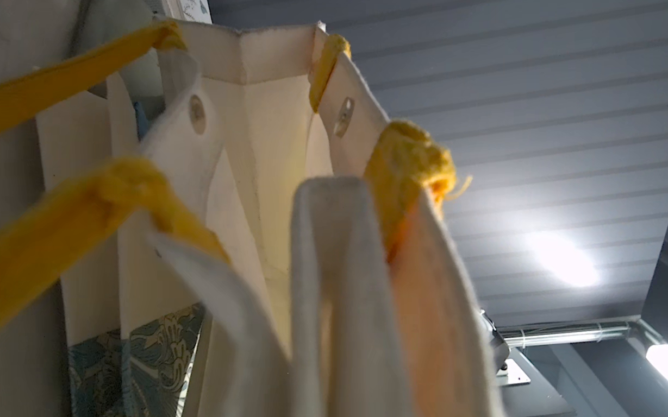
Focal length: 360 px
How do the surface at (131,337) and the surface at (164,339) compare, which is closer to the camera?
the surface at (131,337)
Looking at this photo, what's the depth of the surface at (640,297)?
approx. 938 millimeters
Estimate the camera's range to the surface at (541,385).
approx. 918 millimeters
